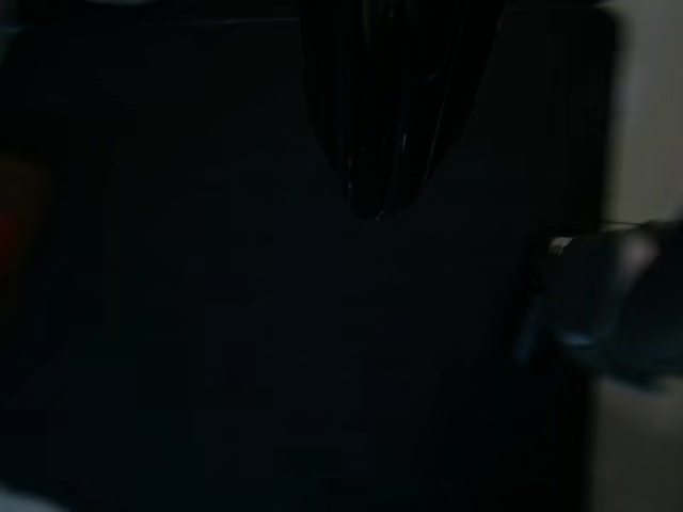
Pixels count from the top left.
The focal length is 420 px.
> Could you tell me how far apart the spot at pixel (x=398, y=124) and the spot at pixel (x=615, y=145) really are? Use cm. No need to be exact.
65 cm
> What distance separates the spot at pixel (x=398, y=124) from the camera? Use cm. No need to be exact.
7 cm
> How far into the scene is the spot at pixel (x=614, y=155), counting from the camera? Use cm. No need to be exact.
58 cm
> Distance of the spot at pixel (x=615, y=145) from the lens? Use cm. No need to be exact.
59 cm
